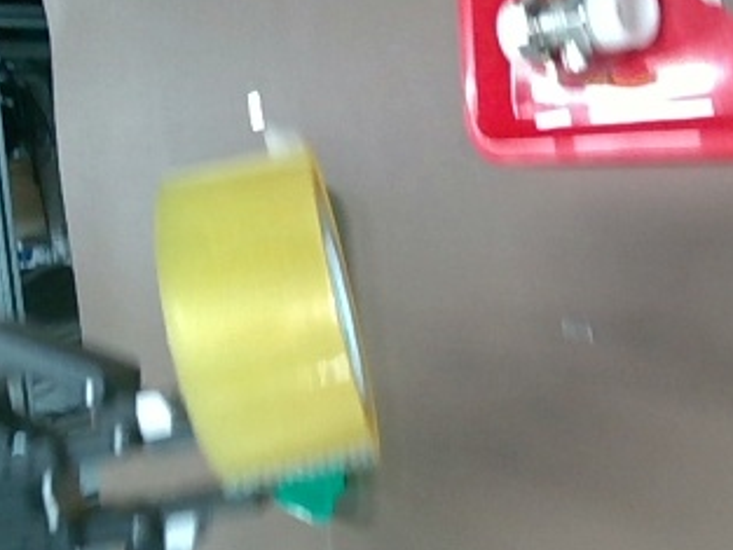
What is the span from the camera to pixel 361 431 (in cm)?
26.5

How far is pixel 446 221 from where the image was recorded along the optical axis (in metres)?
0.716

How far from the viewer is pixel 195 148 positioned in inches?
43.20

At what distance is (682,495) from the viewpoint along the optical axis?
21.91 inches

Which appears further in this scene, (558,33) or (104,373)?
(558,33)

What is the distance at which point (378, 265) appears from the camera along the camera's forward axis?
0.806 meters

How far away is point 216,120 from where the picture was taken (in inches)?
40.84

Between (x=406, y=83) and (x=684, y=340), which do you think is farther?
(x=406, y=83)

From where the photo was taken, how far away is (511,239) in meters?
0.655

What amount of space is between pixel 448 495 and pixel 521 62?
36.8 cm

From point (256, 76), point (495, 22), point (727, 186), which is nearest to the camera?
point (727, 186)

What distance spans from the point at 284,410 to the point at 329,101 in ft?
2.005

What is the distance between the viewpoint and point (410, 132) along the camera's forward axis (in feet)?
2.423

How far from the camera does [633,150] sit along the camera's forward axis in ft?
1.732

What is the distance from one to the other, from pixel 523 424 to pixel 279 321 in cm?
45.8

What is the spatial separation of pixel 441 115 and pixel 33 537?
45.3 centimetres

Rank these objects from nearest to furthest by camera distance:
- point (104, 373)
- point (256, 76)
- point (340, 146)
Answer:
point (104, 373), point (340, 146), point (256, 76)

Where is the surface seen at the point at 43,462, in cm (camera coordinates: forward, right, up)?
(34.9, -11.8, -6.9)

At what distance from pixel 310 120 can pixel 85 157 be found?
67.8 centimetres

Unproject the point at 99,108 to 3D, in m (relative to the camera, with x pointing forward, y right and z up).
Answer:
(1.352, -0.382, 0.241)

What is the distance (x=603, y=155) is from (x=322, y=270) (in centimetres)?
34.3

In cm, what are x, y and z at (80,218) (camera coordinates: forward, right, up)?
(149.5, -45.0, 9.0)

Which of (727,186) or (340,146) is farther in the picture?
(340,146)
